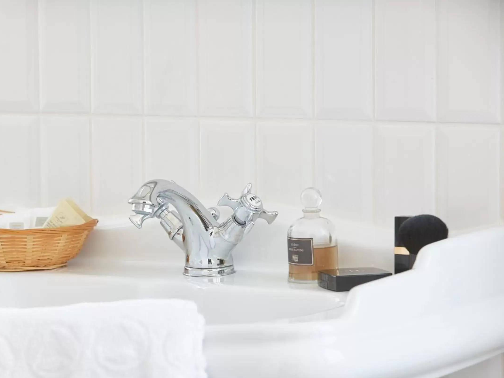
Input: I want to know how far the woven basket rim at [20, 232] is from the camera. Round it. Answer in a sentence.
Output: The depth of the woven basket rim at [20, 232] is 1.3 m.
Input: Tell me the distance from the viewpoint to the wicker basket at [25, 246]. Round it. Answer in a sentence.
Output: The wicker basket at [25, 246] appears at a camera distance of 1.4 m.
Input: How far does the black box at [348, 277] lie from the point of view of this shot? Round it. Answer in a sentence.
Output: The distance between the lens and the black box at [348, 277] is 1.2 m.
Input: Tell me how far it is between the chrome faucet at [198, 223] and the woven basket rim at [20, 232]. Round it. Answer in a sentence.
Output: The distance separating the chrome faucet at [198, 223] and the woven basket rim at [20, 232] is roughly 0.2 m.
